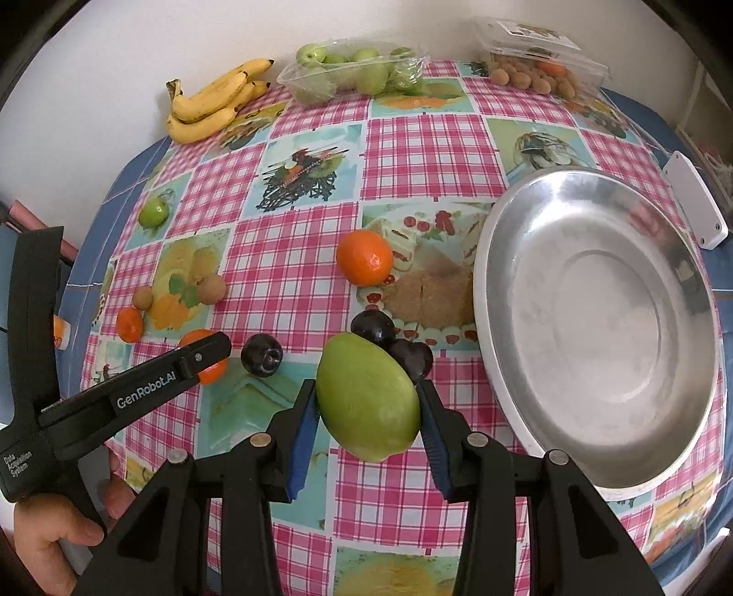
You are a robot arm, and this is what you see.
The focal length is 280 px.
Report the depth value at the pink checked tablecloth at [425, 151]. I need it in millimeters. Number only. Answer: 222
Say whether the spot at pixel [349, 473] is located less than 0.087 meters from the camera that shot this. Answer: No.
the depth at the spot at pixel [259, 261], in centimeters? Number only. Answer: 22.1
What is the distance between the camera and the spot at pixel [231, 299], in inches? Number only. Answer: 8.5
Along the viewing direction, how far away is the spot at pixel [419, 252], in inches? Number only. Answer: 7.5
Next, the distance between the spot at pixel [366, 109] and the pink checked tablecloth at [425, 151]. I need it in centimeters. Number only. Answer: 10.8
